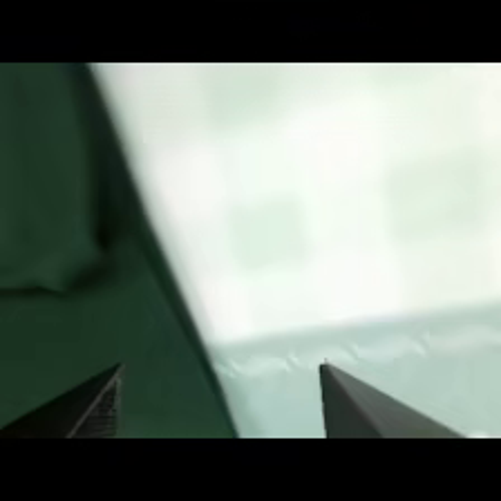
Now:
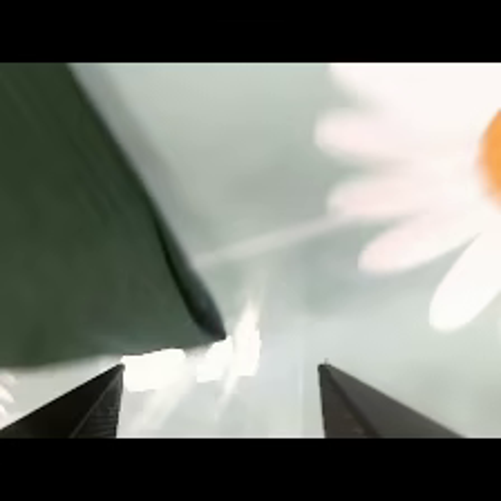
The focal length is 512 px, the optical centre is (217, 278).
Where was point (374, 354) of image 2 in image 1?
out of view
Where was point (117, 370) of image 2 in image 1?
on the gripper
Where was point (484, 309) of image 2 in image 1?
out of view
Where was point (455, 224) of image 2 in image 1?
out of view
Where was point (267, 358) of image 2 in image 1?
out of view
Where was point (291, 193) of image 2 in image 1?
out of view
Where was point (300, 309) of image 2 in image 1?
out of view
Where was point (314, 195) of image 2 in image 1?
out of view
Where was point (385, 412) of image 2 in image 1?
on the gripper
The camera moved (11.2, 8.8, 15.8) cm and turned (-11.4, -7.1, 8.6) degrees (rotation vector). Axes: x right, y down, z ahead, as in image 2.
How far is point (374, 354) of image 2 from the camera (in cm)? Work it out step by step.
In image 1: out of view, so can't triangulate
Estimated depth ≈ 19.4 cm
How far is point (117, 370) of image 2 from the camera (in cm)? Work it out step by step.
In image 1: it moves with the camera, so can't triangulate
Estimated depth ≈ 18.6 cm
